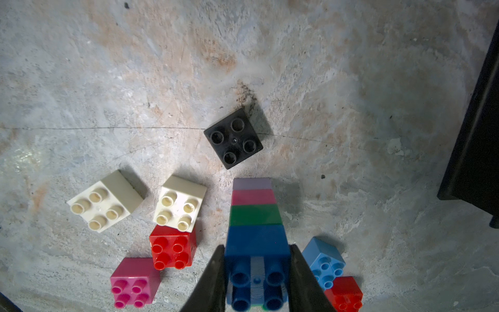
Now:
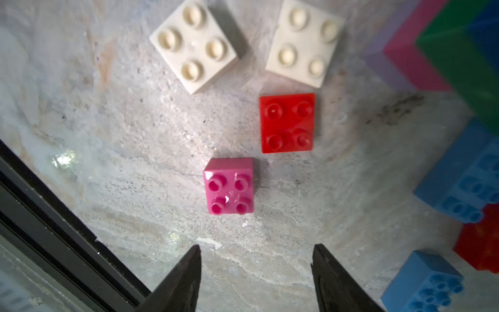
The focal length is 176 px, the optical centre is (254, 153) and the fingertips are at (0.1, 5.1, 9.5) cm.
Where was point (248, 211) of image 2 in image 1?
[145, 305]
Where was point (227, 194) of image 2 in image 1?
[127, 294]
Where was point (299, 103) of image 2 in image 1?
[175, 242]
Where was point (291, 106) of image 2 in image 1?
[171, 243]
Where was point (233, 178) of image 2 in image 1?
[132, 284]
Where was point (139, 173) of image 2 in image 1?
[64, 266]
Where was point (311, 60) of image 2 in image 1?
[179, 220]
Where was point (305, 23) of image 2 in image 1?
[172, 203]
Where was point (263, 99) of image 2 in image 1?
[151, 237]
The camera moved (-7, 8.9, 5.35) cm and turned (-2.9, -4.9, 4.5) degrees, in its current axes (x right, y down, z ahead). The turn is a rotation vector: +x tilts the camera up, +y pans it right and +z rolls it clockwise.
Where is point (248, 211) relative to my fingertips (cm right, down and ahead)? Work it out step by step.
Same point in image 1: (145, 305)
Lens distortion: small, but non-square pixels can throw off triangulation
Depth ≈ 12.1 cm
Right of the camera ≈ -0.4 cm
Down from the camera ≈ 3.7 cm
Offset = (right, down, depth) - fingertips = (-0.4, 3.7, 12.1) - (0.1, 5.1, 9.5) = (-0.5, -1.4, 2.6) cm
Would closing now pinch that exact spot? no
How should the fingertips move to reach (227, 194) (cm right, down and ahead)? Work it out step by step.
Same point in image 1: (127, 294)
Lens distortion: small, but non-square pixels can throw off triangulation
Depth ≈ 11.6 cm
Right of the camera ≈ -1.8 cm
Down from the camera ≈ 2.5 cm
Offset = (right, down, depth) - fingertips = (-1.8, 2.5, 11.6) - (0.1, 5.1, 9.5) = (-1.9, -2.6, 2.1) cm
Would closing now pinch that exact spot? no
